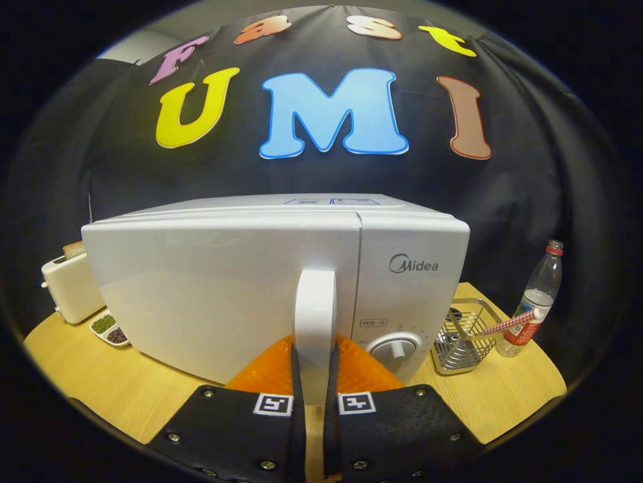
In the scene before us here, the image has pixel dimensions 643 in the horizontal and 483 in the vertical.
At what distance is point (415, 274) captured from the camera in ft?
0.39

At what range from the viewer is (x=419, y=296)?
12.2 centimetres

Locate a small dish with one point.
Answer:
[110,329]

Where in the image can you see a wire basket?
[463,339]

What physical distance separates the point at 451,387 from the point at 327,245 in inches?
10.66

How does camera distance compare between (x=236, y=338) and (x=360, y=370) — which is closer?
(x=360, y=370)

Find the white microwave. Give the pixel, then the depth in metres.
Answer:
(277, 282), 0.122 metres

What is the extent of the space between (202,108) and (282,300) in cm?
66.0

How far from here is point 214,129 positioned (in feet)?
1.52

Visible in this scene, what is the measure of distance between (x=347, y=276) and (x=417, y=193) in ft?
1.38

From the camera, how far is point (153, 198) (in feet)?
1.69

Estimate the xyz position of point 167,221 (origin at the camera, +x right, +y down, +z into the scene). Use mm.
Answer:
(-103, -16, 120)

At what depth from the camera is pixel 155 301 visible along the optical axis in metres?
0.14

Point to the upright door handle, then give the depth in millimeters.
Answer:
(315, 315), 101 millimeters

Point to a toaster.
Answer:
[71, 288]

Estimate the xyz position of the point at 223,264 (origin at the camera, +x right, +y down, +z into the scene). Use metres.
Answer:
(-0.059, 0.015, 0.121)

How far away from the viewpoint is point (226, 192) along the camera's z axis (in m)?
0.51

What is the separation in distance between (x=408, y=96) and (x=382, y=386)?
60.5 cm

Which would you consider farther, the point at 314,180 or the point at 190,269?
the point at 314,180

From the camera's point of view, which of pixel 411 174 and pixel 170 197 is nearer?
pixel 411 174

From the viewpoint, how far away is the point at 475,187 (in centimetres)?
42.7

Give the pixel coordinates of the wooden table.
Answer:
[102,382]

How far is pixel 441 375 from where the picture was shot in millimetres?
204
